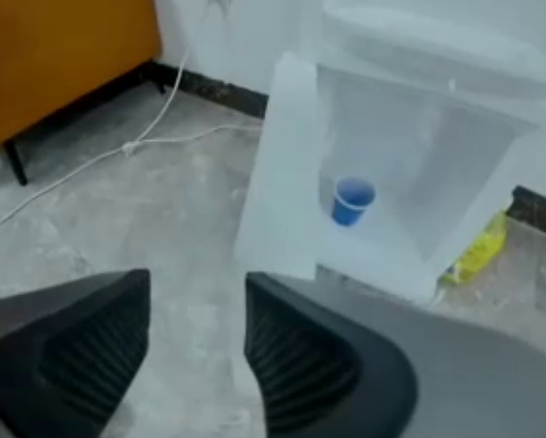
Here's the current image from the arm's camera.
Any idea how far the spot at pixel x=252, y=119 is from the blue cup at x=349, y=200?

461 mm.

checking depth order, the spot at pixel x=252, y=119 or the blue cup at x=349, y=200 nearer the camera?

The blue cup at x=349, y=200.

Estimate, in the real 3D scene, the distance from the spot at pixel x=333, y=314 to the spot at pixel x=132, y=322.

66 mm.

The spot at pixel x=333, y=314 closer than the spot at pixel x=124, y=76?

Yes.

